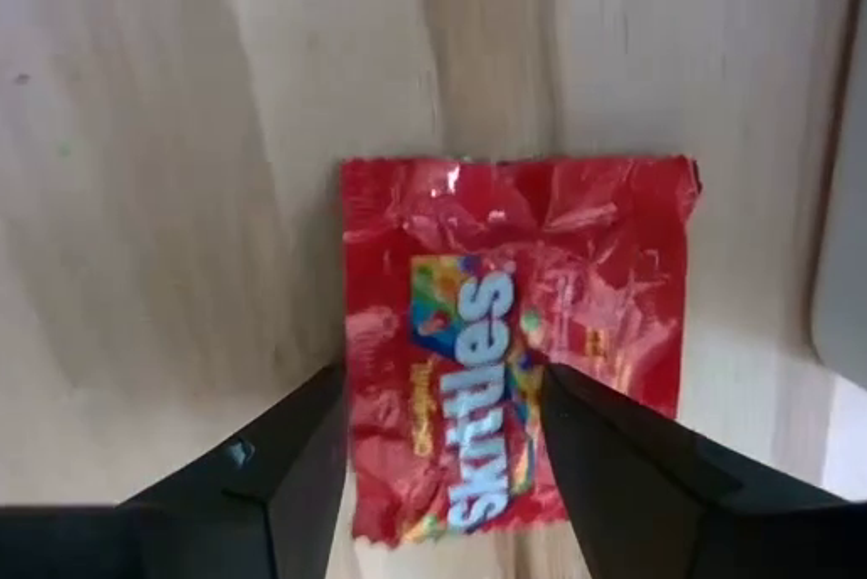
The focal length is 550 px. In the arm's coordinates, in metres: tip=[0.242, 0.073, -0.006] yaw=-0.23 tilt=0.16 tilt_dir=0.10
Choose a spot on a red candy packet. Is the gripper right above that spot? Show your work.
Red candy packet: at (511, 362)
Spot straight below the gripper: (460, 394)
Gap right in the picture ≈ 0.010 m
Gap up in the picture ≈ 0.007 m
Picture right, in the arm's axes = (cos(yaw), sin(yaw)) = (cos(-0.23), sin(-0.23)) = (0.974, -0.228)
Picture up, in the arm's axes = (-sin(yaw), cos(yaw)) = (0.228, 0.974)
Move = gap right × picture right + gap up × picture up = 0.010 × (0.974, -0.228) + 0.007 × (0.228, 0.974) = (0.011, 0.005) m
New position = tip + move = (0.242, 0.073) + (0.011, 0.005) = (0.253, 0.078) m
Distance to move = √(0.011² + 0.005²) = 0.012 m
Lined up (within 0.02 m)? 0.012 < 0.02, so yes
